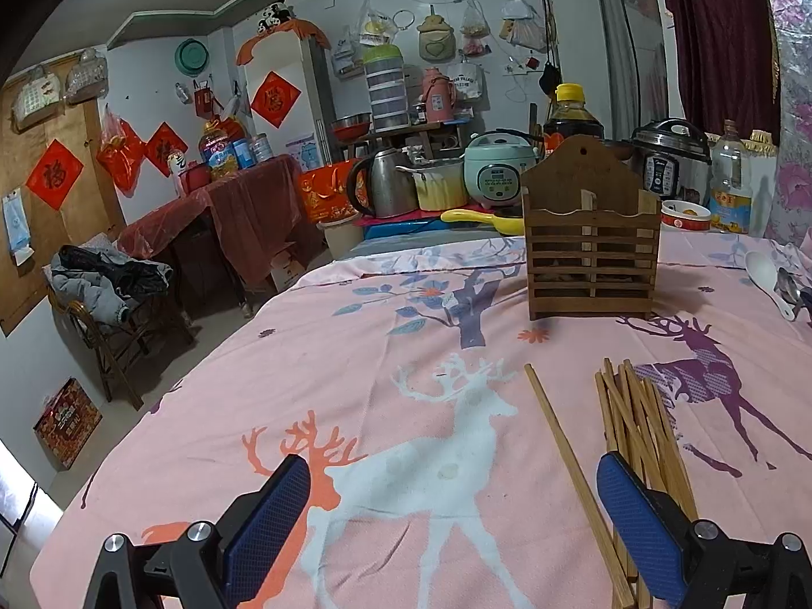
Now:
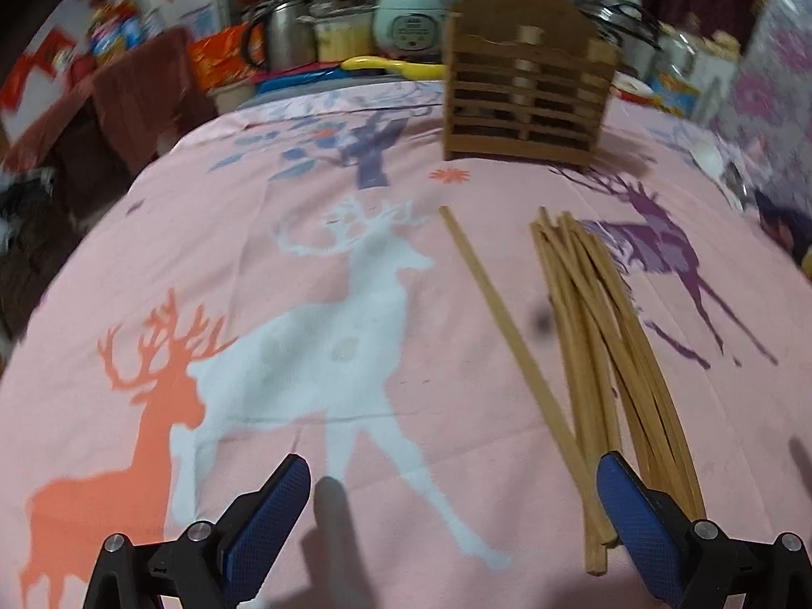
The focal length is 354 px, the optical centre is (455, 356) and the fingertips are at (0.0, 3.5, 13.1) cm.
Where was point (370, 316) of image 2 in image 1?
[468, 450]
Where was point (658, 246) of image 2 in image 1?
[705, 376]
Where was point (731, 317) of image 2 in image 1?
[769, 427]
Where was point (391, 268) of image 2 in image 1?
[485, 414]
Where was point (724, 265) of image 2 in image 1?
[767, 380]
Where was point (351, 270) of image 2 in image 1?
[455, 416]
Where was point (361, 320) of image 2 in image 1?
[461, 452]
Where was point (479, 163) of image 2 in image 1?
[558, 321]
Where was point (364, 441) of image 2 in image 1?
[456, 532]
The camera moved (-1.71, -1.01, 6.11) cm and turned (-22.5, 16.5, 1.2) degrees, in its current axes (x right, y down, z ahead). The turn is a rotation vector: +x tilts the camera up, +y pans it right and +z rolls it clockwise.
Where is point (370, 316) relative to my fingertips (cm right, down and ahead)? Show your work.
Same point in image 1: (468, 450)
Lens distortion: small
Without the rotation = (468, 450) rotated by (22.5, -16.5, -1.2) degrees = (364, 309)
Shift in y = 309 − 316 = -7 px, too small to triangulate
Depth ≈ 16.4 cm
Right of the camera ≈ -4.1 cm
Down from the camera ≈ -1.9 cm
Offset = (right, down, depth) − fingertips = (-4.1, -1.9, 16.4) − (0.0, 3.5, 13.1) = (-4.1, -5.4, 3.3) cm
Would the fingertips close on that exact spot? no
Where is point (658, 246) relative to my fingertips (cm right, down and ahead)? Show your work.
Same point in image 1: (705, 376)
Lens distortion: too large to triangulate
Depth ≈ 22.5 cm
Right of the camera ≈ 15.2 cm
Down from the camera ≈ -8.3 cm
Offset = (right, down, depth) − fingertips = (15.2, -8.3, 22.5) − (0.0, 3.5, 13.1) = (15.2, -11.8, 9.4) cm
Would the fingertips close on that exact spot? no
